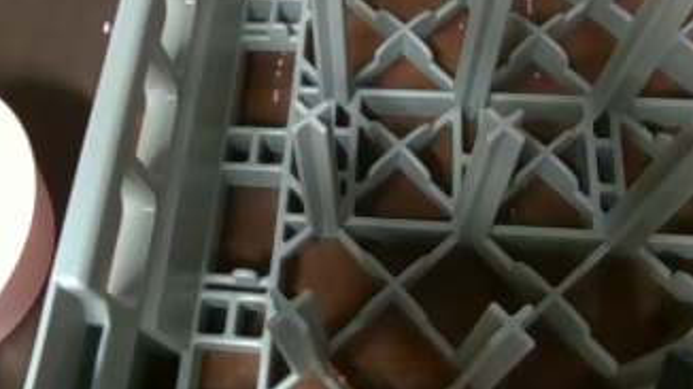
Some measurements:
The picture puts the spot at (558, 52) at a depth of 27.8 cm.
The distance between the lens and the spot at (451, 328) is 25.4 cm.
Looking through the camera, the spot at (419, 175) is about 26.5 cm away.
